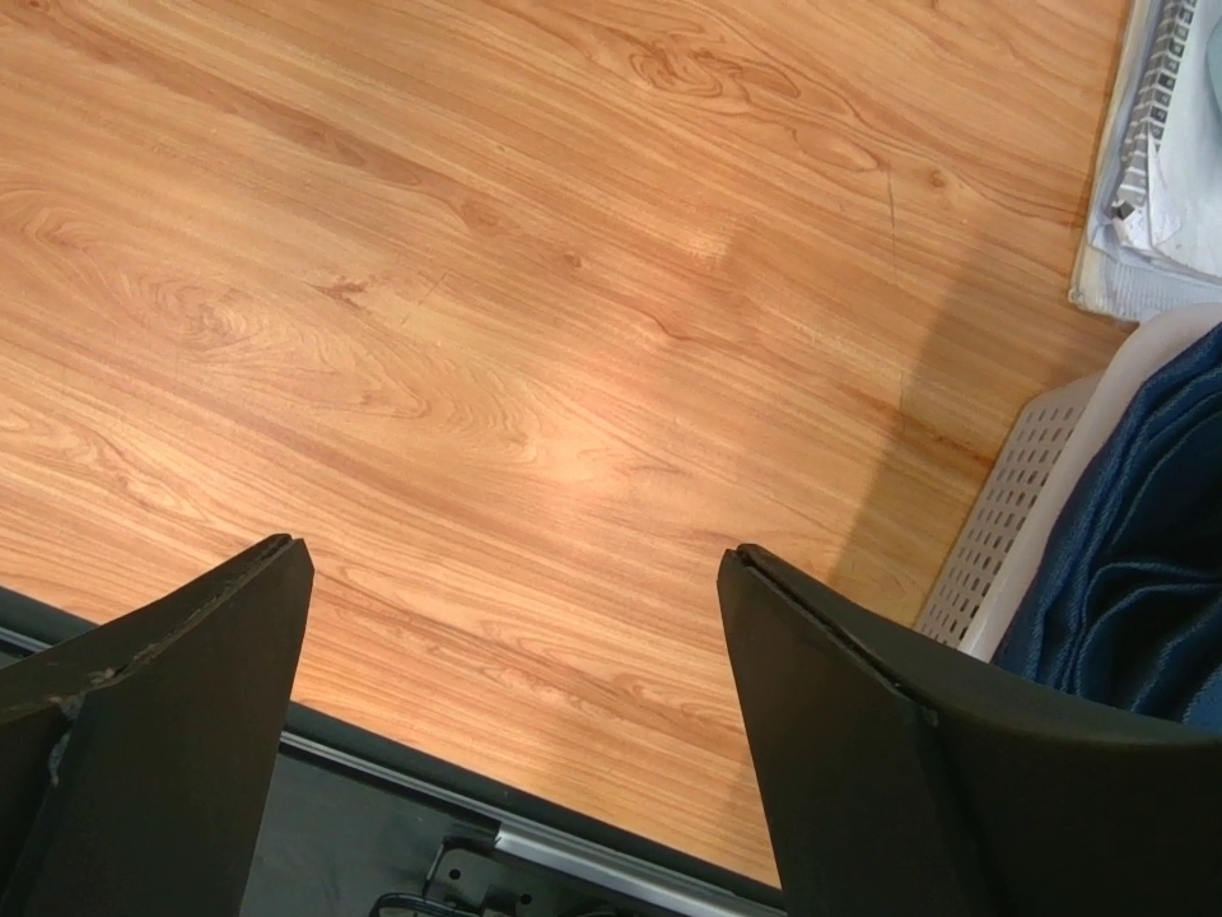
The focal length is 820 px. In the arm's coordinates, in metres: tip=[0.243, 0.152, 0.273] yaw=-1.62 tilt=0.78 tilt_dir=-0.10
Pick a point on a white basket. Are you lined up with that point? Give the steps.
White basket: pixel (998, 571)
Where the gripper would land if lowered vertically: (493, 435)
Gap right in the image ≈ 0.214 m
Gap up in the image ≈ -0.055 m
Image right, in the arm's axes = (cos(yaw), sin(yaw)) = (cos(-1.62), sin(-1.62)) = (-0.049, -0.999)
Image up, in the arm's axes = (-sin(yaw), cos(yaw)) = (0.999, -0.049)
Move = gap right * image right + gap up * image up = 0.214 * (-0.049, -0.999) + (-0.055) * (0.999, -0.049) = (-0.065, -0.211) m
Target = tip + move = (0.243, 0.152) + (-0.065, -0.211) = (0.178, -0.059) m
Length of the move = sqrt((-0.065)^2 + (-0.211)^2) = 0.221 m
Lined up (within 0.02 m)? 0.221 >= 0.02, so no
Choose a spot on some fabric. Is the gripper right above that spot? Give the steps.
Fabric: pixel (1179, 615)
Where the gripper would land if lowered vertically: (493, 435)
Gap right in the image ≈ 0.229 m
Gap up in the image ≈ -0.052 m
Image right, in the arm's axes = (cos(yaw), sin(yaw)) = (cos(-1.62), sin(-1.62)) = (-0.049, -0.999)
Image up, in the arm's axes = (-sin(yaw), cos(yaw)) = (0.999, -0.049)
Move = gap right * image right + gap up * image up = 0.229 * (-0.049, -0.999) + (-0.052) * (0.999, -0.049) = (-0.063, -0.226) m
Target = tip + move = (0.243, 0.152) + (-0.063, -0.226) = (0.180, -0.074) m
Length of the move = sqrt((-0.063)^2 + (-0.226)^2) = 0.235 m
Lined up (within 0.02 m)? 0.235 >= 0.02, so no
